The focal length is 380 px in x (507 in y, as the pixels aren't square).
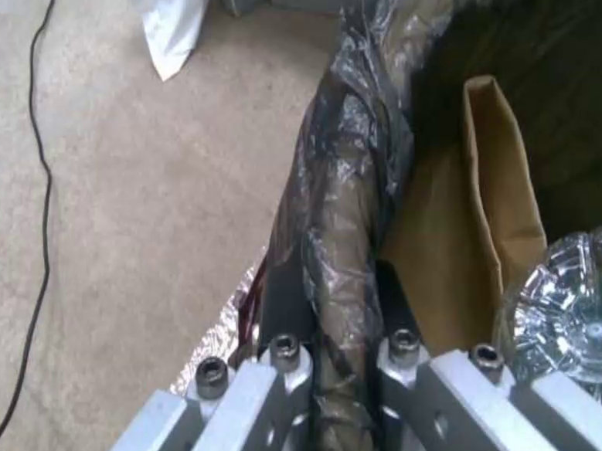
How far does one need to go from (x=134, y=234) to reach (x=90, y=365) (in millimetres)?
170

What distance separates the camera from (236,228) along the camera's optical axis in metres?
0.61

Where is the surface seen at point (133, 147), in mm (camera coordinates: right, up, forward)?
(-317, 111, 700)

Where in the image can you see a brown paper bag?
(491, 194)

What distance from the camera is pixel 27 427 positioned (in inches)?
18.56

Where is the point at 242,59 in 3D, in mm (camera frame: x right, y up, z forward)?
(-128, 268, 813)

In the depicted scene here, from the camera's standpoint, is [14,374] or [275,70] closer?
[14,374]

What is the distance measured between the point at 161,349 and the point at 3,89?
2.045ft

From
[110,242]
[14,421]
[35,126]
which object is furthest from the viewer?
[35,126]

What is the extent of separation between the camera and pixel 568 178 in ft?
0.71

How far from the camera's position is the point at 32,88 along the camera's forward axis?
0.78 meters

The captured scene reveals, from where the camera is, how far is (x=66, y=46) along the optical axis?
33.41 inches

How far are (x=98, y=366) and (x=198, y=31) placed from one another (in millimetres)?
564

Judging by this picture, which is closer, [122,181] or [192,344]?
[192,344]

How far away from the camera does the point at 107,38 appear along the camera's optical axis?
0.86 metres

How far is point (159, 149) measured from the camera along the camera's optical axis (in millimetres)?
695

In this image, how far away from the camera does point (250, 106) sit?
0.74m

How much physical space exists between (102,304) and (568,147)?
0.57 m
